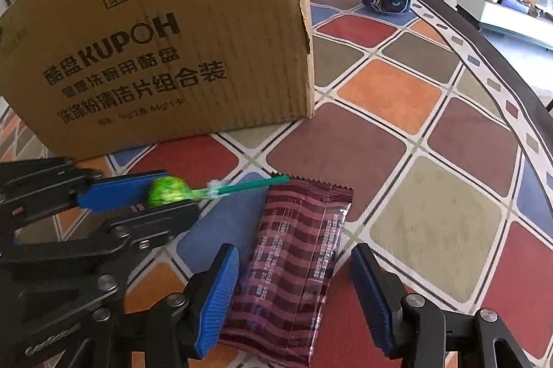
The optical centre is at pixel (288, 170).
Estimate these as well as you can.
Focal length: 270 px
1. In the camera's frame, with x right, y down, z forward, what is the (x, y, z) position of the maroon snack bar in cm?
-0.8, 5.7, 10.7
